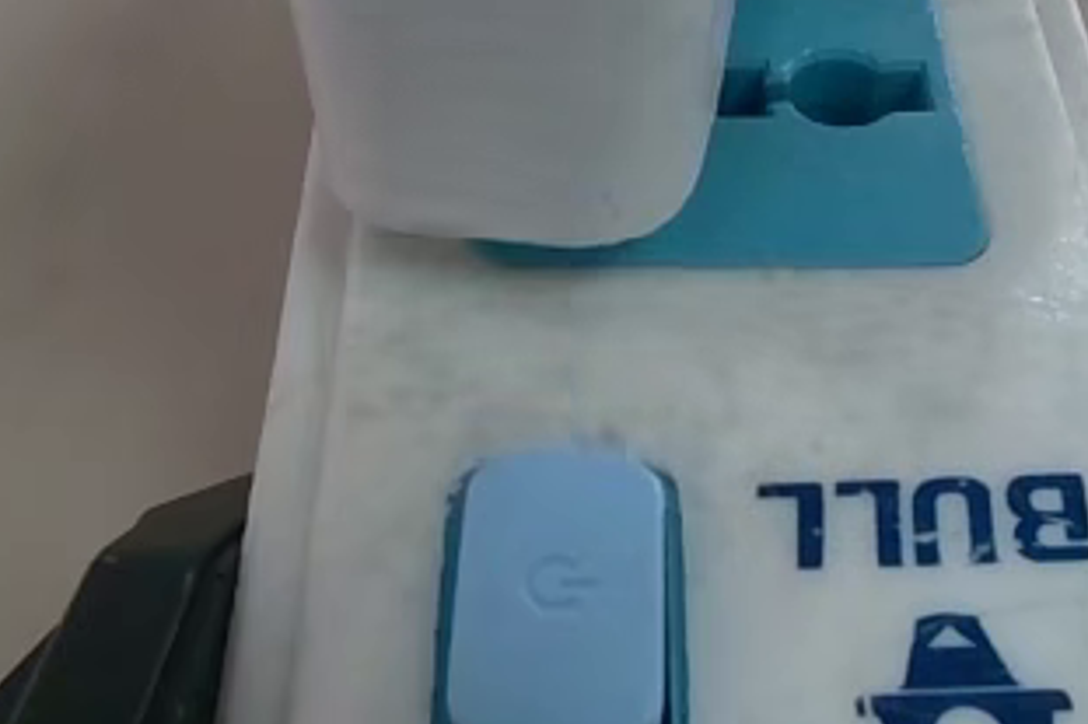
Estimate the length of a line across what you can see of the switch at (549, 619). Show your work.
Real size ≈ 1.1 cm
Edges: (442, 619), (669, 619)
Apparent size = 669 − 442 = 227 px
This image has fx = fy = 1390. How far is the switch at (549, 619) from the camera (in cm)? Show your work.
Distance = focal length × real size ÷ apparent size = 1390 × 1.1 ÷ 227 = 6.7 cm
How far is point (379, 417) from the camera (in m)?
0.08
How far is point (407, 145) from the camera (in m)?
0.08
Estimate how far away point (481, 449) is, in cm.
7.9
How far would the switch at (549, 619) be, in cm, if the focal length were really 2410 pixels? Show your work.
Distance = focal length × real size ÷ apparent size = 2410 × 1.1 ÷ 227 = 11.7 cm
